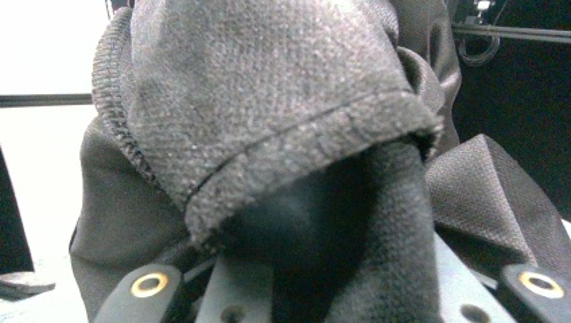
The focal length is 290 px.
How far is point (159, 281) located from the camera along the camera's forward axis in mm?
67

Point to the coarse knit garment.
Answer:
(270,115)

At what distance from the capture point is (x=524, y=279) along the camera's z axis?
6.3 cm

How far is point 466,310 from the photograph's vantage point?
0.189ft
